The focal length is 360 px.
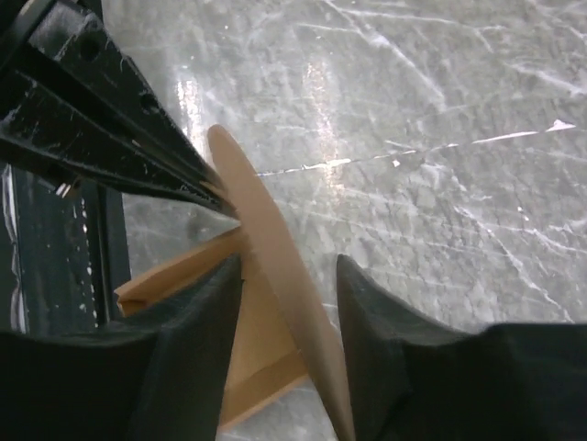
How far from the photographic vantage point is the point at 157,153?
17.0cm

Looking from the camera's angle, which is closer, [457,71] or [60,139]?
[60,139]

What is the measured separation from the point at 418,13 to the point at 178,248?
0.321 meters

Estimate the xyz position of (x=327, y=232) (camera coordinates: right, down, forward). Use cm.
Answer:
(2.5, 1.3, 32.7)

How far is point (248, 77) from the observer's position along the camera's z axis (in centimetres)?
34.2

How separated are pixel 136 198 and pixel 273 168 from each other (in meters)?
0.129

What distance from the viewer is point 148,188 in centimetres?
19.7

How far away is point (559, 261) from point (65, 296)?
0.446 meters

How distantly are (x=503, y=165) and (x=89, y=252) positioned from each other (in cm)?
38.9

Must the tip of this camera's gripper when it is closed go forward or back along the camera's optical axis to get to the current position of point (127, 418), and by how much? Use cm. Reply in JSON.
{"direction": "back", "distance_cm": 8.9}

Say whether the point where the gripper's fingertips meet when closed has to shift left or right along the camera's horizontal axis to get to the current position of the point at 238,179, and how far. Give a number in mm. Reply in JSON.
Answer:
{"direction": "left", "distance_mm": 20}

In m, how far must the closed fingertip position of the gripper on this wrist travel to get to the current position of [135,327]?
0.080

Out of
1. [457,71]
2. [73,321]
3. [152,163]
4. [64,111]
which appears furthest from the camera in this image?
[457,71]

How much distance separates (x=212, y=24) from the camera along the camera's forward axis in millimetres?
347

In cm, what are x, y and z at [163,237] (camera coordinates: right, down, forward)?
(-12.4, 1.7, 32.6)

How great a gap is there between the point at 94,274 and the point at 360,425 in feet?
1.006

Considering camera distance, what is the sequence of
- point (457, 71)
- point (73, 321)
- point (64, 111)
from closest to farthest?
1. point (64, 111)
2. point (73, 321)
3. point (457, 71)

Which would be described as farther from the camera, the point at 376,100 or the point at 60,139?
the point at 376,100

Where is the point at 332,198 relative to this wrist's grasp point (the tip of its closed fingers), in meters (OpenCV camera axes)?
(0.035, -0.037, 0.181)

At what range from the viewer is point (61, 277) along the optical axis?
0.320 meters

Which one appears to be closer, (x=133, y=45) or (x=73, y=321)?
(x=73, y=321)

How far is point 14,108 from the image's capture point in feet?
0.382

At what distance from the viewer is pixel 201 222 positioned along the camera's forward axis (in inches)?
12.89

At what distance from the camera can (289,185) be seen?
0.331 m

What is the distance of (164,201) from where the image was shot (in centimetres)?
32.9

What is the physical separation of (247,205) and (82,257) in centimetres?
25.6

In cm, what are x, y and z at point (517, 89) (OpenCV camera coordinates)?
(20.8, -12.3, 34.1)
